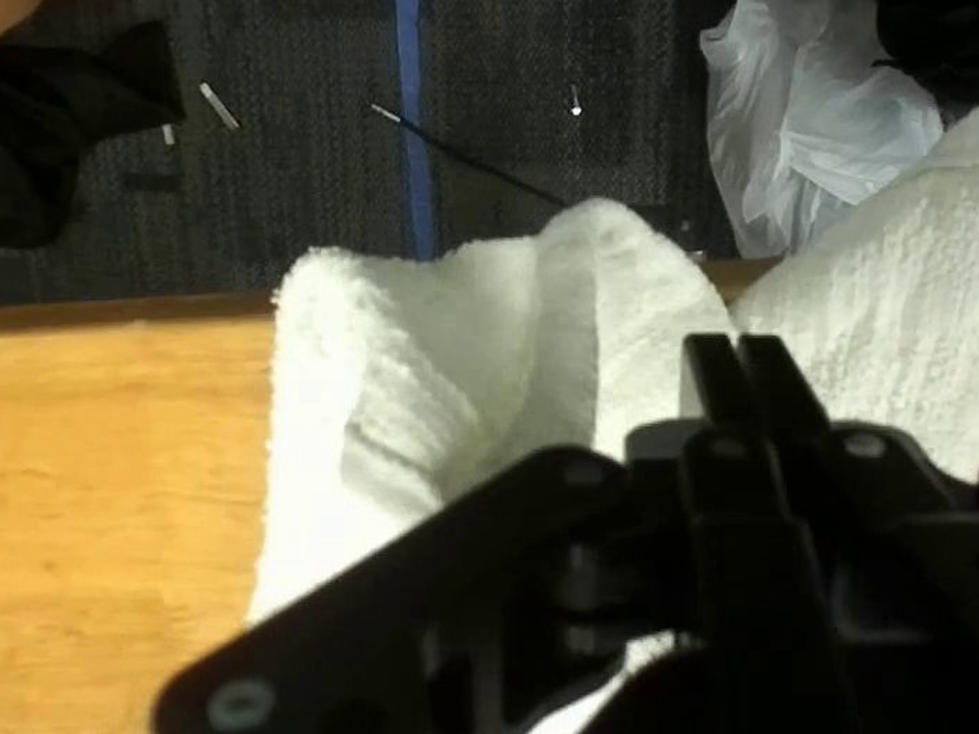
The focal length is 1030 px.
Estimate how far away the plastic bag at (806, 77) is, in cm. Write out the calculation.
Real size ≈ 19.4 cm
Opposite edges: (708, 136), (877, 36)
Size in pixels = √((877 − 708)² + (136 − 36)²) = 196 px
Distance from the camera = focal length × real size ÷ size in pixels = 1030 × 19.4 ÷ 196 = 101.9 cm
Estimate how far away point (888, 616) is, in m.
0.103
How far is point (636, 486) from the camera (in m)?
0.126
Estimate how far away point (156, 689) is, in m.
0.261
